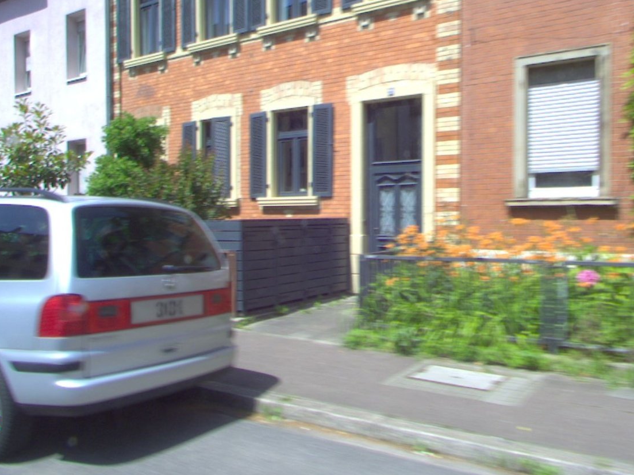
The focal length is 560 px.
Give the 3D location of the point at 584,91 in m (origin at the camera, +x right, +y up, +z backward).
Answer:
(3.78, 1.99, -7.66)

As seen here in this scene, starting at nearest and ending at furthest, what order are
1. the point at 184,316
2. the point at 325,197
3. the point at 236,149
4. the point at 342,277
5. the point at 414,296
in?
the point at 184,316 → the point at 414,296 → the point at 342,277 → the point at 325,197 → the point at 236,149

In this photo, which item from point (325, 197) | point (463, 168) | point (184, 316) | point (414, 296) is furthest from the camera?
point (325, 197)

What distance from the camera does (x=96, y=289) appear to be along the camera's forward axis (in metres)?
3.73

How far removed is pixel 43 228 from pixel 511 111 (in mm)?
6614

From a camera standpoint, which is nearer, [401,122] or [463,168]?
[463,168]

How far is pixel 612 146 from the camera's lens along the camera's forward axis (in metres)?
7.34

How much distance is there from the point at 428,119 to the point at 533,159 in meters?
1.80

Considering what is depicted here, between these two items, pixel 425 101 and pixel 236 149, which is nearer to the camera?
pixel 425 101

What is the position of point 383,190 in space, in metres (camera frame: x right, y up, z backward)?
(1.18, 0.80, -9.76)

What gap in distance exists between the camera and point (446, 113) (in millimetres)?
8754

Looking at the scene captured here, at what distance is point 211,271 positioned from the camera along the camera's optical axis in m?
4.56

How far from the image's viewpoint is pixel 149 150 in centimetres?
1152

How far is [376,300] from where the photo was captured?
264 inches

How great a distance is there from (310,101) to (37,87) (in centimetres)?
956

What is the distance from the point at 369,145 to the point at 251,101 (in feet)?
9.54

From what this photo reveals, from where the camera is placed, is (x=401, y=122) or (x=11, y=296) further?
(x=401, y=122)

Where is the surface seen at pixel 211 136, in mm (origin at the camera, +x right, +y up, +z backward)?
(-2263, 2106, -12394)

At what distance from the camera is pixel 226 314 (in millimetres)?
4703

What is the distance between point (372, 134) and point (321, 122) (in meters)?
1.03

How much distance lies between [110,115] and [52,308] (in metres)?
11.2

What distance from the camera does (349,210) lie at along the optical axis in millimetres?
9997

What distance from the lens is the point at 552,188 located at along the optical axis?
27.1 feet
